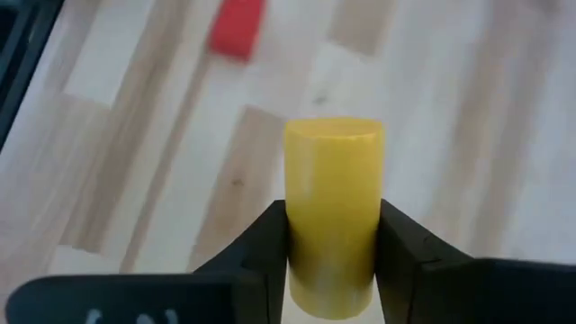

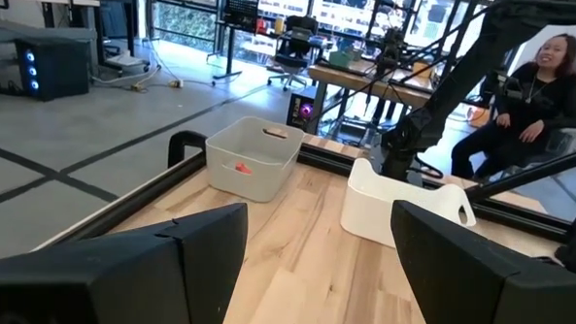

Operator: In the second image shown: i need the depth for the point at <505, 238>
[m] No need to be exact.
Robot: 0.59 m
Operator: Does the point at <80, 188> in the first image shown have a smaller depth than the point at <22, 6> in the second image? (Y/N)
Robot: Y
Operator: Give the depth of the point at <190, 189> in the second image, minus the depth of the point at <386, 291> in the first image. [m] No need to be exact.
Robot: 0.49 m
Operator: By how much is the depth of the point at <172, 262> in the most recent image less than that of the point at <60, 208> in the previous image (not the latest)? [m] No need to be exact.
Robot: 0.14 m
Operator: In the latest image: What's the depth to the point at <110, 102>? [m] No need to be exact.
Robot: 3.16 m
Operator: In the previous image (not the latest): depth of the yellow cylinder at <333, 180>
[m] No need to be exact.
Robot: 0.08 m
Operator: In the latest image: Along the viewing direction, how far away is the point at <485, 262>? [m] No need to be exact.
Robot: 0.06 m
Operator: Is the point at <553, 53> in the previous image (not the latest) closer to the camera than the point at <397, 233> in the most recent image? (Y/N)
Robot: N
